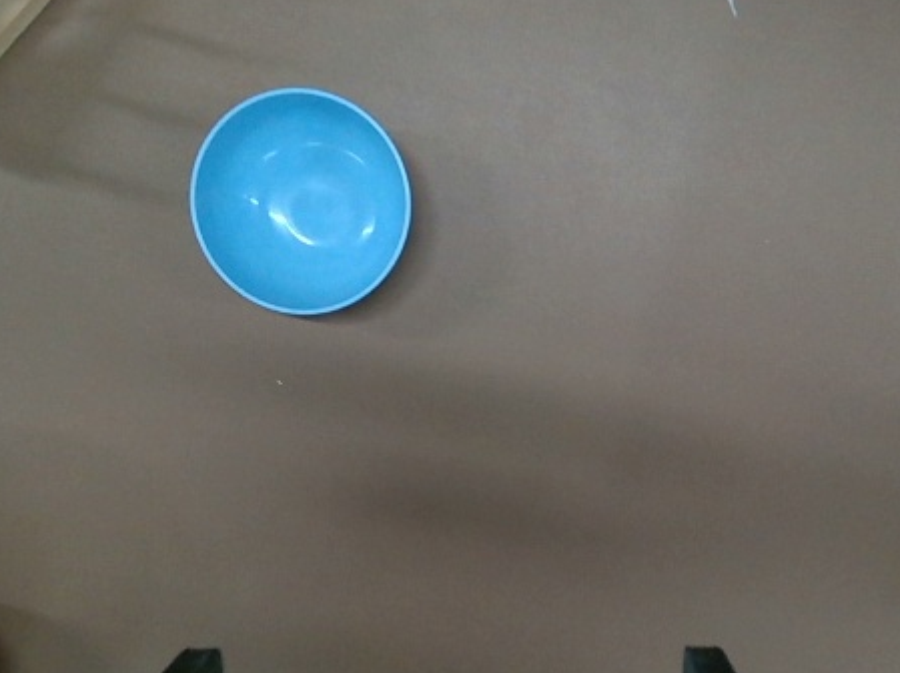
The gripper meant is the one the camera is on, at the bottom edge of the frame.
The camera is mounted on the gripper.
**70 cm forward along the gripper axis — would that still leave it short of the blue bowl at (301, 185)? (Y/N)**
N.

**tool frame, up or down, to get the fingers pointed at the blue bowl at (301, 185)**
Up.

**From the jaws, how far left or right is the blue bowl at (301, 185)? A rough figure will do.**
5 in to the left.

